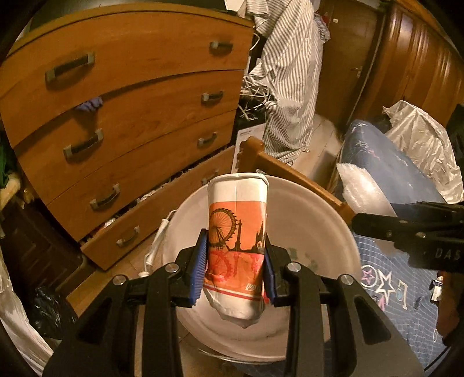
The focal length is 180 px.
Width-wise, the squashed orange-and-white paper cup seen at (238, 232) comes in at 3.2 cm.
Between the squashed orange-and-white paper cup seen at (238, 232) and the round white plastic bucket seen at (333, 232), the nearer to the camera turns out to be the squashed orange-and-white paper cup.
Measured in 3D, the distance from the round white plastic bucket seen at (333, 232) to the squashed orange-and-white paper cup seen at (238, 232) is 18.9 cm.
